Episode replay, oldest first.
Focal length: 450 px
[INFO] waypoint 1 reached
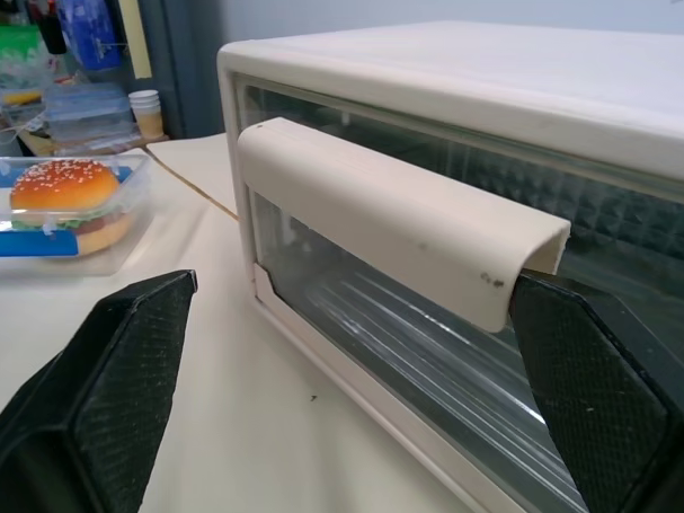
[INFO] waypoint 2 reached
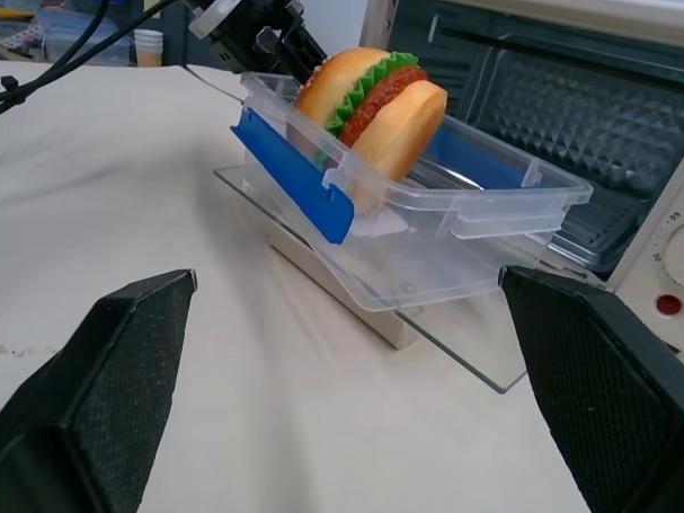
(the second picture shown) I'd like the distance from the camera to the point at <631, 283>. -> 27.0 cm
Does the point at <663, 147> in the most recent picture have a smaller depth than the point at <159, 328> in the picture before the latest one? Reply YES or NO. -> NO
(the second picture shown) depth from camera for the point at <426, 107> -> 26.4 cm
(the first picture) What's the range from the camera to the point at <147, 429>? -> 7.4 cm
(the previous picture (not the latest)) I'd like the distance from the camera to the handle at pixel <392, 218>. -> 12.7 cm
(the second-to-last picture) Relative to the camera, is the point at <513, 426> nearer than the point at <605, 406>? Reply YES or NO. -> NO
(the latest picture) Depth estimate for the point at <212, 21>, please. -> 27.1 cm
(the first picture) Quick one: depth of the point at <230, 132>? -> 25.1 cm
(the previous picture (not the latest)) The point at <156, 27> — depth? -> 89.0 cm
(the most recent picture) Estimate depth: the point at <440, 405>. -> 21.0 cm
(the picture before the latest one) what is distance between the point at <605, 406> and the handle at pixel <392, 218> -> 7.3 cm
